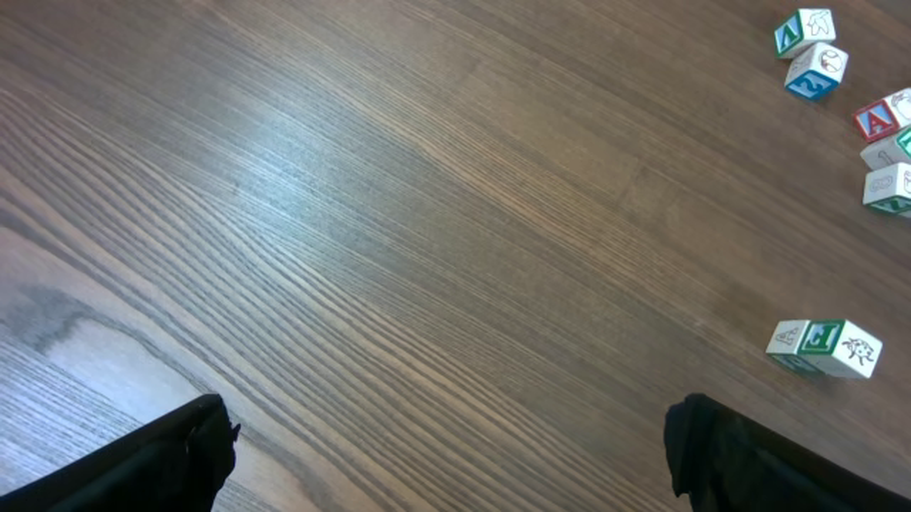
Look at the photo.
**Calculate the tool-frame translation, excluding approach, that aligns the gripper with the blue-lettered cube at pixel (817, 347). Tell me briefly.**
Move 0.257 meters right and 0.129 meters down.

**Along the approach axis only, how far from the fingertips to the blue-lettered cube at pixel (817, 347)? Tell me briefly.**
Roughly 0.193 meters.

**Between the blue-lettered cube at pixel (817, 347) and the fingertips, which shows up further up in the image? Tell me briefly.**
The blue-lettered cube at pixel (817, 347) is further up in the image.

